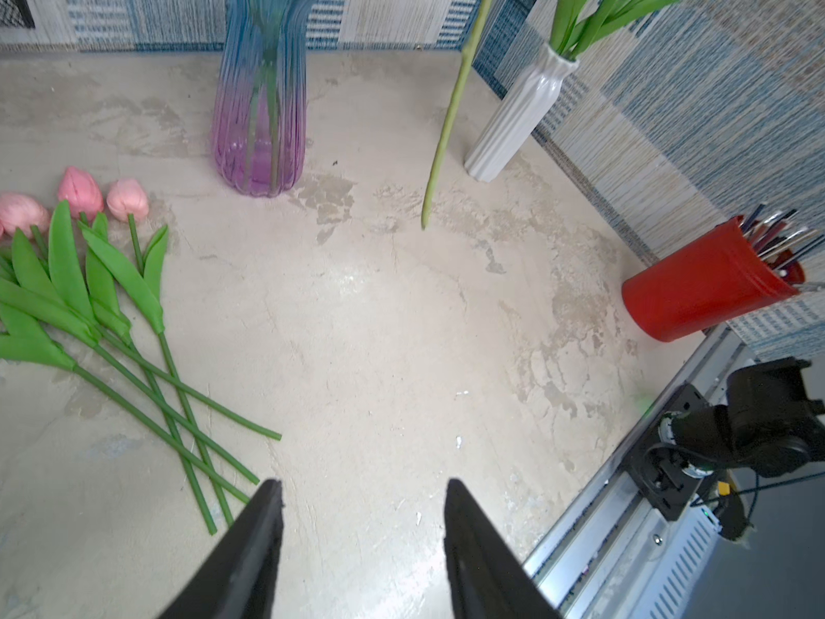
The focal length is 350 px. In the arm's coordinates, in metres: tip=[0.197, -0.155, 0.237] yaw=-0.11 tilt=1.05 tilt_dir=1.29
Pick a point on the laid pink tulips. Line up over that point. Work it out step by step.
Laid pink tulips: pixel (20, 230)
Going straight down, the gripper lands at: (285, 520)
Error right in the image ~ -0.245 m
Error up in the image ~ 0.192 m
Image right, in the arm's axes = (cos(yaw), sin(yaw)) = (cos(-0.11), sin(-0.11)) = (0.994, -0.110)
Image up, in the arm's axes = (-sin(yaw), cos(yaw)) = (0.110, 0.994)
Move = error right * image right + error up * image up = -0.245 * (0.994, -0.110) + 0.192 * (0.110, 0.994) = (-0.222, 0.218) m
New position = tip + move = (0.197, -0.155) + (-0.222, 0.218) = (-0.025, 0.063) m
Length of the move = sqrt((-0.222)**2 + 0.218**2) = 0.311 m
Lined up before moving (within 0.02 m)? 0.311 >= 0.02, so no
